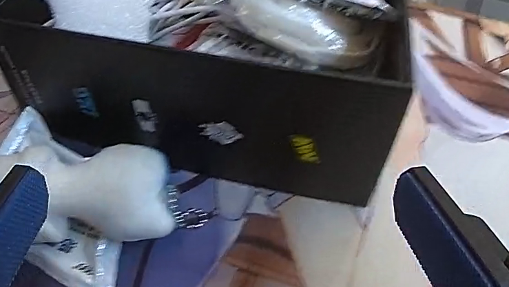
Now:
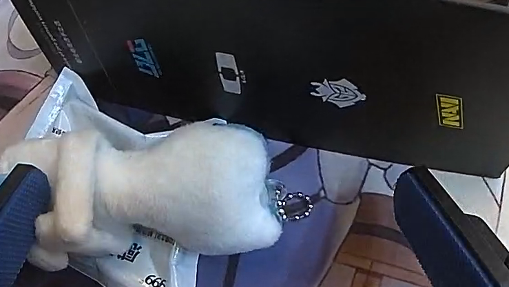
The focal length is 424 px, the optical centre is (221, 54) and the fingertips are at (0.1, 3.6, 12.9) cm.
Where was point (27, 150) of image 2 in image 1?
out of view
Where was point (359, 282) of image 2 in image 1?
[239, 278]
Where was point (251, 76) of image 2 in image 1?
[161, 119]
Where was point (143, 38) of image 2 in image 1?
[85, 87]
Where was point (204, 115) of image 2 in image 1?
[126, 142]
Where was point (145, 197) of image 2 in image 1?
[82, 200]
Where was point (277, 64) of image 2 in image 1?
[179, 111]
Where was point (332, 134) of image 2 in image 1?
[224, 167]
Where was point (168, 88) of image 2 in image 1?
[101, 125]
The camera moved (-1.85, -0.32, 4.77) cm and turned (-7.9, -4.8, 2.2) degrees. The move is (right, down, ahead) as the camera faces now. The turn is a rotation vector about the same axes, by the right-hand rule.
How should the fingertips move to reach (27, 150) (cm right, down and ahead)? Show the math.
Same point in image 1: out of view, so can't triangulate
Depth ≈ 12.0 cm
Right of the camera ≈ -6.1 cm
Down from the camera ≈ 3.0 cm
Offset = (right, down, depth) − fingertips = (-6.1, 3.0, 12.0) − (0.1, 3.6, 12.9) = (-6.2, -0.6, -0.9) cm
If I closed now, would that point be between the fingertips? no
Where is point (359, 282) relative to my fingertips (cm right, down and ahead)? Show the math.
Same point in image 1: (239, 278)
Lens distortion: too large to triangulate
Depth ≈ 10.9 cm
Right of the camera ≈ 4.1 cm
Down from the camera ≈ 6.8 cm
Offset = (right, down, depth) − fingertips = (4.1, 6.8, 10.9) − (0.1, 3.6, 12.9) = (4.0, 3.2, -2.0) cm
If I closed now, would that point be between the fingertips? no
